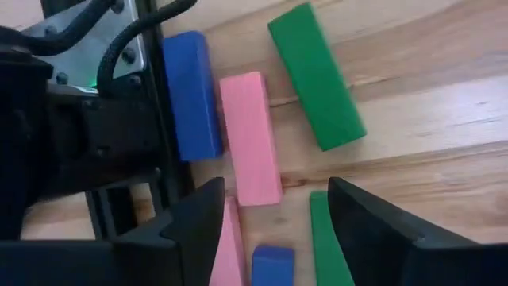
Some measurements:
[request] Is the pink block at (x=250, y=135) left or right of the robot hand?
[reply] left
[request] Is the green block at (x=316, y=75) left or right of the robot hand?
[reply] right
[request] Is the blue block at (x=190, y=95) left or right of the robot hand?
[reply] left
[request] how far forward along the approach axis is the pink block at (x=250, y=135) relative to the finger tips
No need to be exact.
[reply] 6 centimetres
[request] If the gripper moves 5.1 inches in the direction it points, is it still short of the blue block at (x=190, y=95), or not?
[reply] nope
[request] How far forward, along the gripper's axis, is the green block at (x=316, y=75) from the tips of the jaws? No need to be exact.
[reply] 5 centimetres
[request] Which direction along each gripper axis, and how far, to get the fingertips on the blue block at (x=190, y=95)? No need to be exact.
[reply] left 5 centimetres / up 3 centimetres / forward 7 centimetres
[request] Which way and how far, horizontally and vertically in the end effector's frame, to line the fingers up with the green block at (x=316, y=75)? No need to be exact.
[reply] right 2 centimetres / up 4 centimetres
